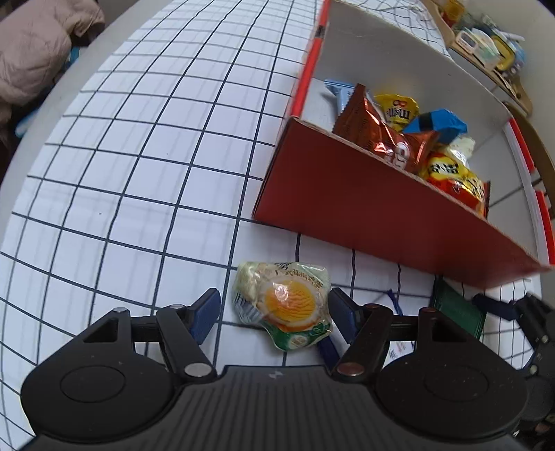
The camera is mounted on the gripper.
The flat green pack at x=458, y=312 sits 20 cm from the camera.
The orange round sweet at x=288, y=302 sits 15 cm from the camera.
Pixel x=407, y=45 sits 20 cm from the camera.
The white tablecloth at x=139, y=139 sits 20 cm from the camera.
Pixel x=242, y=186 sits 21 cm from the camera.
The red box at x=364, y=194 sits 13 cm from the camera.
